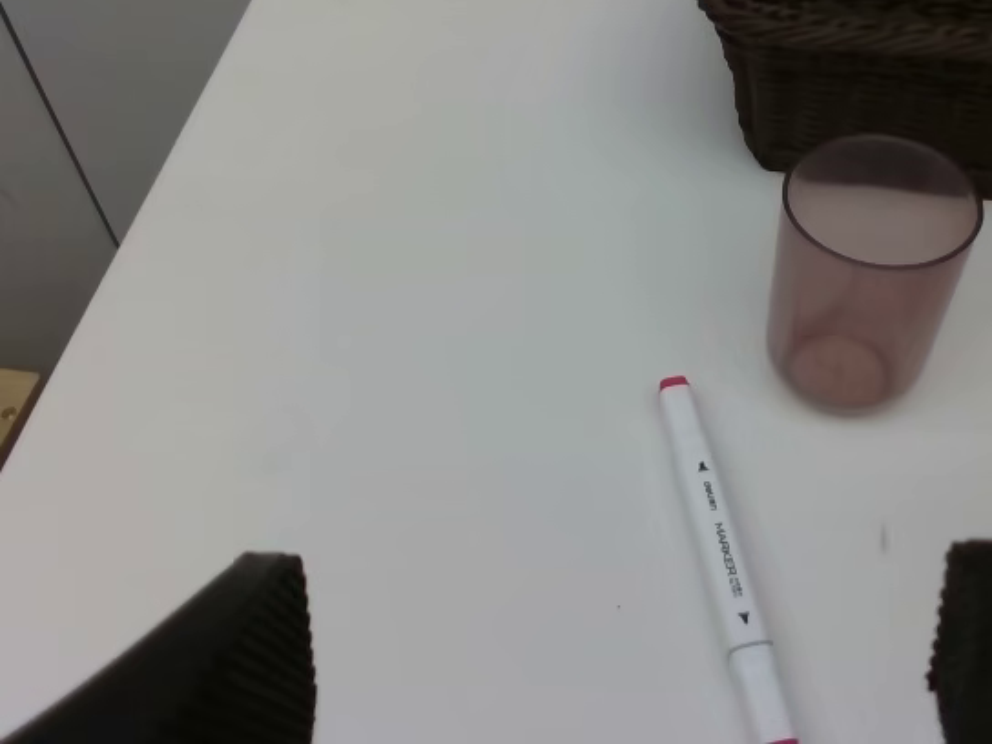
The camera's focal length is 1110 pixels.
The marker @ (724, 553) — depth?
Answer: around 359mm
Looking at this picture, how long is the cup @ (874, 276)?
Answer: around 99mm
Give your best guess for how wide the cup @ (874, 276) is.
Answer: around 58mm
